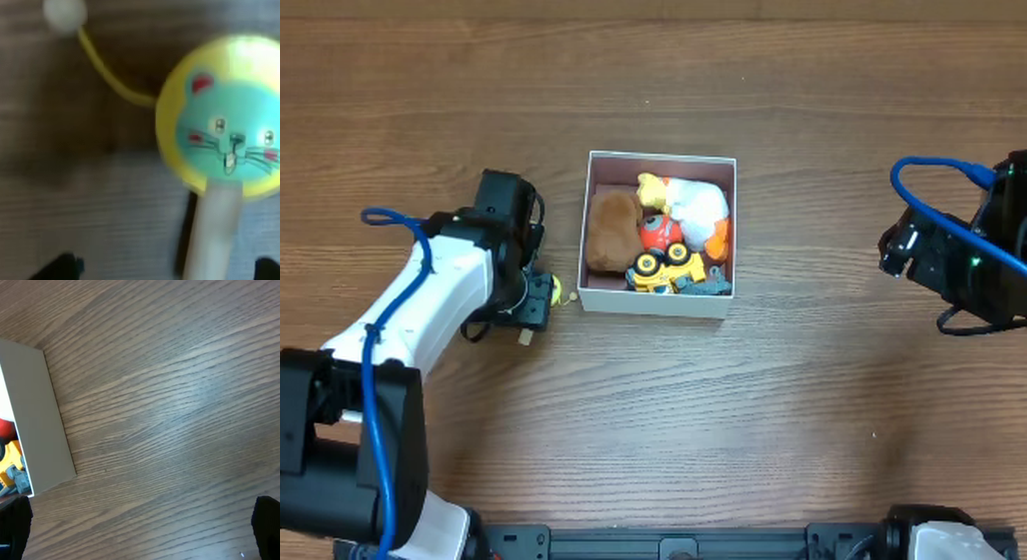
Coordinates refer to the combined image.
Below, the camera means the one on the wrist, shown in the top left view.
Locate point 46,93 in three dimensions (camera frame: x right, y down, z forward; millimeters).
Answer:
(-30, -15, 109)

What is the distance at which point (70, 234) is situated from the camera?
0.126 m

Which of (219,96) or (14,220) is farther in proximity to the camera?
(14,220)

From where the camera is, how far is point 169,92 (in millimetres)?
96

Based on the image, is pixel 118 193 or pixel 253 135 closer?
pixel 253 135

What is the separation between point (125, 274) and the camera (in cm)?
13.0

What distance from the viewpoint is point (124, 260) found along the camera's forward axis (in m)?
0.128

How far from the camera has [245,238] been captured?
0.118 metres

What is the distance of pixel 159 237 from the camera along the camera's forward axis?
122 millimetres

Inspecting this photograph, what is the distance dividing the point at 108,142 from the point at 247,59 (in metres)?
0.053

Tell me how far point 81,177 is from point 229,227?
5.5 cm

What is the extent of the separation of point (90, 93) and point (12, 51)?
27mm

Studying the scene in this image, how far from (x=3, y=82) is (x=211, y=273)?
0.312 ft

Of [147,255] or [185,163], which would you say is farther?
[147,255]

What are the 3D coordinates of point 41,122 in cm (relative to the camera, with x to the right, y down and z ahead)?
(-3.3, -0.6, 11.2)

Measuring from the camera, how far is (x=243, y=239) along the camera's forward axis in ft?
0.389

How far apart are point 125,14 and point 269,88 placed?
1.88 inches

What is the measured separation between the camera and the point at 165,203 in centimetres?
11.7

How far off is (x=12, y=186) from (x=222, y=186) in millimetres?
77

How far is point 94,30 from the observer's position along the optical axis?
100 mm

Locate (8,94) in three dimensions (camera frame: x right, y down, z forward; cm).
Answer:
(-4.3, -1.5, 11.0)
